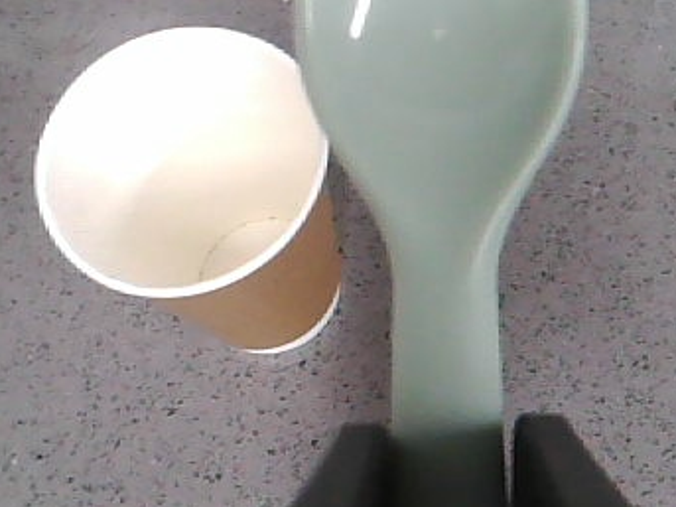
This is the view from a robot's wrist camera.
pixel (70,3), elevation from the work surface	0.0 cm
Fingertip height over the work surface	26.7 cm
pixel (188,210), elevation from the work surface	4.1 cm
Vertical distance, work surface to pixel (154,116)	9.8 cm
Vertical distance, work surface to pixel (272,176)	4.1 cm
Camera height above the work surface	39.0 cm
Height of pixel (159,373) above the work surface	0.0 cm
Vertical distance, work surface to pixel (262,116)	8.6 cm
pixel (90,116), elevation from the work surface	12.0 cm
